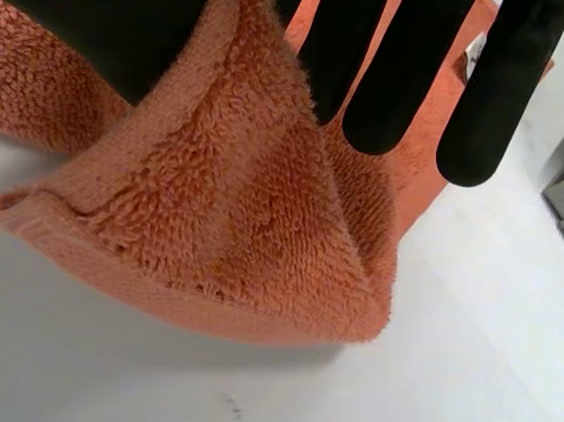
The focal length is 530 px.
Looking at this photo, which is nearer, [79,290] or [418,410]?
[79,290]

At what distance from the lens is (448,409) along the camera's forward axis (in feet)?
0.65

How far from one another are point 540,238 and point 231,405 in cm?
19.8

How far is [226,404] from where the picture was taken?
15.5 cm

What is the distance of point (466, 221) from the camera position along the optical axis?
0.811 ft

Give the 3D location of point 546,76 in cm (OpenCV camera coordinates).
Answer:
(19.2, -9.8, 36.7)

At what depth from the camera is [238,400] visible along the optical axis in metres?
0.16

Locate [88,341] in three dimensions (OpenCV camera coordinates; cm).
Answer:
(-5.1, 3.4, 14.3)

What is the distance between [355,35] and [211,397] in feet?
0.35

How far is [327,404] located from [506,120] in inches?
4.16

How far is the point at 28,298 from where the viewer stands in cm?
13.9

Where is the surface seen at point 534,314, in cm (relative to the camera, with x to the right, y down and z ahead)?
(11.9, 4.9, 24.7)

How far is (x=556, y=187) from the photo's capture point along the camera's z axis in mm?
284

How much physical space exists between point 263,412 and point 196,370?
24 mm

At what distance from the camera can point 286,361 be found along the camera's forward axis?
170 mm

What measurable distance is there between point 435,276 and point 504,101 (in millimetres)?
120

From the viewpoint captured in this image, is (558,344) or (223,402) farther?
(558,344)

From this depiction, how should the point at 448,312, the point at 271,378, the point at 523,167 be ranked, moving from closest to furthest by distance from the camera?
the point at 271,378, the point at 448,312, the point at 523,167

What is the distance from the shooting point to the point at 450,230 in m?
0.24

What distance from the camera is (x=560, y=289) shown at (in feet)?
0.87

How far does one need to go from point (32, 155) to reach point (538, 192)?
259mm

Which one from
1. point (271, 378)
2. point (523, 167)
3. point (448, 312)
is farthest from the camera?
point (523, 167)

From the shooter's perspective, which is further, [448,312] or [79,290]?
[448,312]
